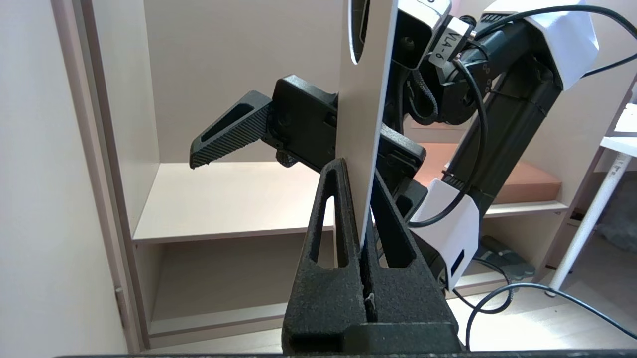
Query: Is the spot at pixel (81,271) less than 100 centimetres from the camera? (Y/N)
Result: Y.
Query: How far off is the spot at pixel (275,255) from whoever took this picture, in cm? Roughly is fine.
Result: The spot at pixel (275,255) sits about 125 centimetres away.
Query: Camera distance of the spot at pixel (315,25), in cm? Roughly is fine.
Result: The depth is 104 centimetres.
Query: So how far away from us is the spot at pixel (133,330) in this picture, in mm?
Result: Depth: 851 millimetres.
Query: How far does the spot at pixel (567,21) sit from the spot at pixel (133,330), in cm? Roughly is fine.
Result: approx 108 centimetres
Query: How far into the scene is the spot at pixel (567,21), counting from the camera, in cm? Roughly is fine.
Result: Its depth is about 36 centimetres.
